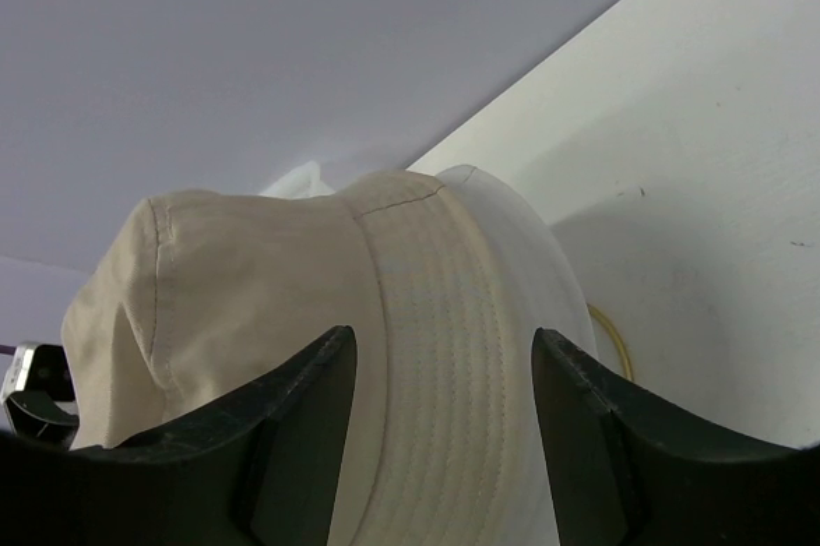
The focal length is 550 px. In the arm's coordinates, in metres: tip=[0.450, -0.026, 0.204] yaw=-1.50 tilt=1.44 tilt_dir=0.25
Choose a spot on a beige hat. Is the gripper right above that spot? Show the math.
Beige hat: pixel (239, 306)
Where the gripper would land: (772, 421)
Offset right in the picture ≈ -0.075 m
Offset up in the picture ≈ 0.023 m
Picture right, in the arm's axes = (cos(yaw), sin(yaw)) = (cos(-1.50), sin(-1.50)) = (0.071, -0.997)
Picture up, in the arm's axes = (-sin(yaw), cos(yaw)) = (0.997, 0.071)
Move = offset right × picture right + offset up × picture up = -0.075 × (0.071, -0.997) + 0.023 × (0.997, 0.071) = (0.018, 0.076) m
Target = tip + move = (0.450, -0.026) + (0.018, 0.076) = (0.468, 0.050) m
Distance to move = √(0.018² + 0.076²) = 0.078 m
Lined up (within 0.02 m)? 0.078 ≥ 0.02, so no
